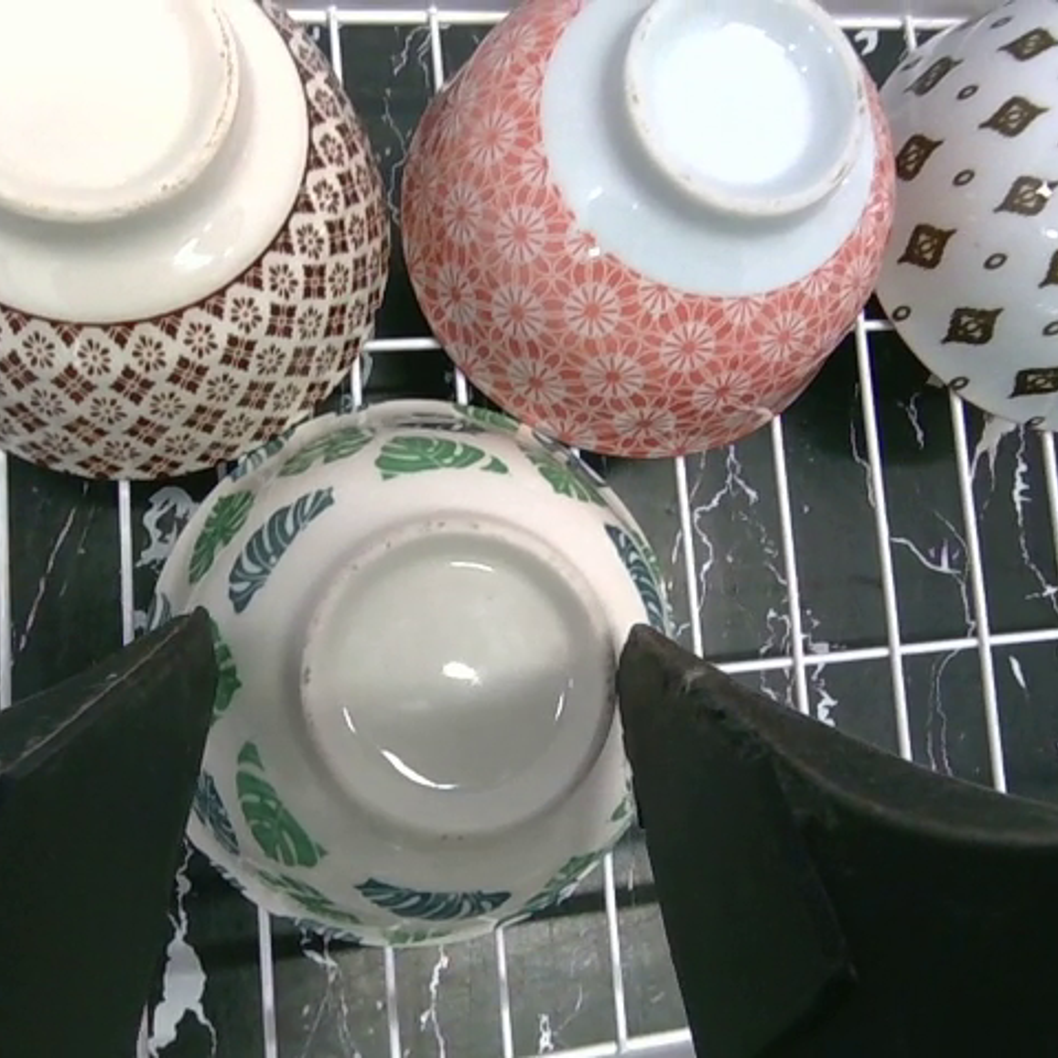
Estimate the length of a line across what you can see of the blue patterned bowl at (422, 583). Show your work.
Physical size ≈ 9.9 cm
Edge pixels: (375, 408), (465, 936)
Size in the image = √((465 − 375)² + (936 − 408)²) = 536 px
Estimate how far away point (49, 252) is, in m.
0.143
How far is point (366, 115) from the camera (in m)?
0.258
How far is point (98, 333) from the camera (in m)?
0.151
